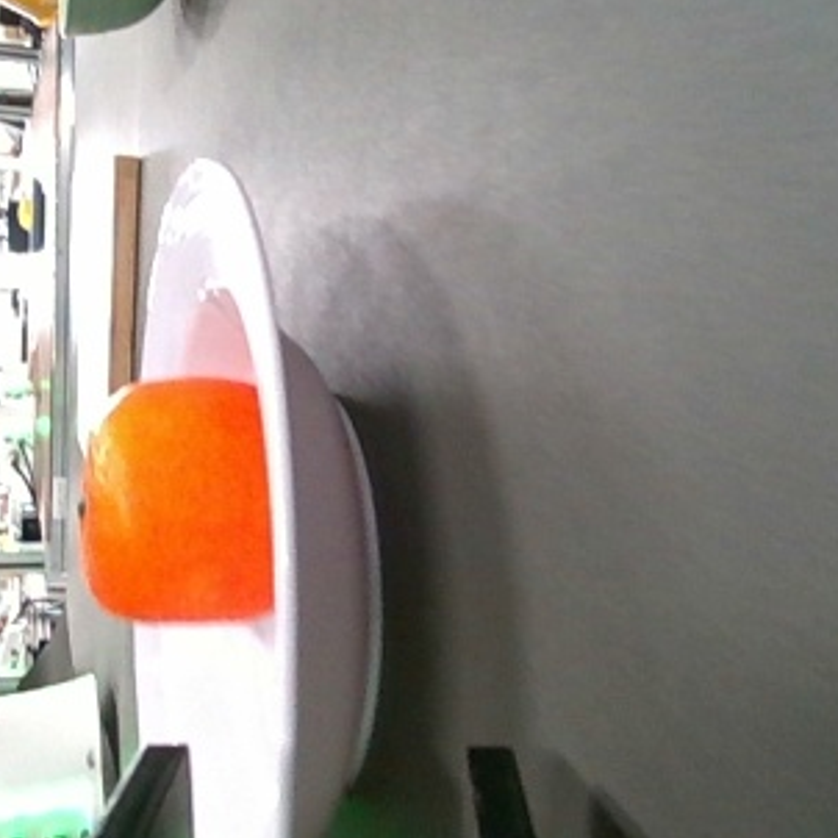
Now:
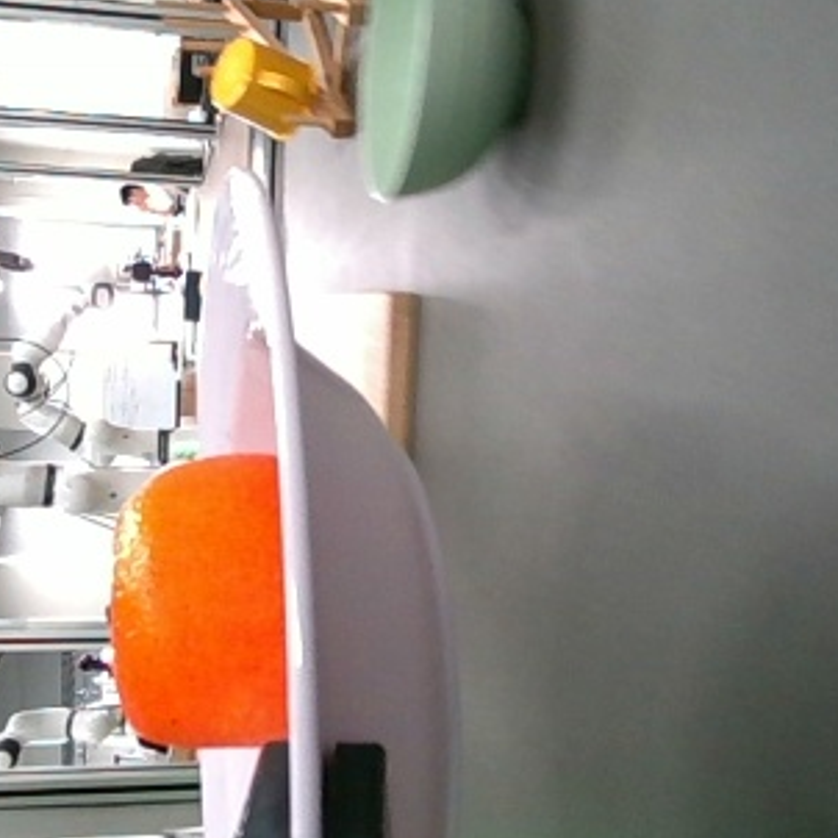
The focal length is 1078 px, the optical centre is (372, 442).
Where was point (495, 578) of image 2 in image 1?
hidden
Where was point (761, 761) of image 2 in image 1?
hidden
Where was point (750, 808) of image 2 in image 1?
hidden
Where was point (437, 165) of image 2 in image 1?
out of view
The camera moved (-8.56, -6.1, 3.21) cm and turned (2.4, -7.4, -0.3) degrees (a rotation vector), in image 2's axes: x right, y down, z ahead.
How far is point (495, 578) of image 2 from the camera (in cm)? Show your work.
Same point in image 1: hidden, so can't triangulate
Depth by eye ≈ 50.7 cm
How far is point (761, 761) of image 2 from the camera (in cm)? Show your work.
Same point in image 1: hidden, so can't triangulate
Depth by eye ≈ 28.3 cm
